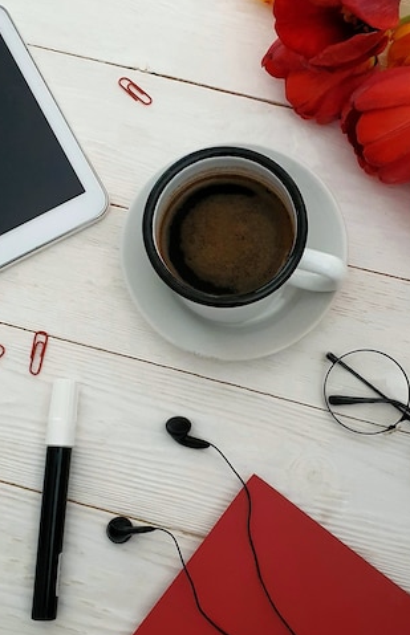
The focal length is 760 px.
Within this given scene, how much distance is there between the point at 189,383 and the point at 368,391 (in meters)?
0.16

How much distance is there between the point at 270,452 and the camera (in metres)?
0.69

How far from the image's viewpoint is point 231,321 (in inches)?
25.3

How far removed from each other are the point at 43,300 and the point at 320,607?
0.37 meters

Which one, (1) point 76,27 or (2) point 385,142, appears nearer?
(2) point 385,142

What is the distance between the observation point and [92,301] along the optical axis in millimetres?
711

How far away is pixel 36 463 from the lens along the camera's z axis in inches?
27.6

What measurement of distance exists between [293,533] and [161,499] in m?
0.12

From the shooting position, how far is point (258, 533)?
0.67 meters

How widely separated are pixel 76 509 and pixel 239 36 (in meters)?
0.47

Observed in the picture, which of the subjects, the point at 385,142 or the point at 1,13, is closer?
the point at 385,142

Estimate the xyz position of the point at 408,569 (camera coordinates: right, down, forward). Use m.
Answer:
(0.18, 0.22, 0.67)

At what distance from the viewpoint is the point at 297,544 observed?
67 centimetres

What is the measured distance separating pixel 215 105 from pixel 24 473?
1.27 ft

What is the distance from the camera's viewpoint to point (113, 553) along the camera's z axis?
0.68m

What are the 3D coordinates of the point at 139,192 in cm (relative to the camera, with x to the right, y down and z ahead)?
(-6, -11, 69)

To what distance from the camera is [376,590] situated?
0.66 m

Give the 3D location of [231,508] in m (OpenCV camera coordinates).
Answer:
(0.02, 0.17, 0.68)

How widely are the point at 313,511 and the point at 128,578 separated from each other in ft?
0.57

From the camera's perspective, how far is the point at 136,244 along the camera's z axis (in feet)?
2.23
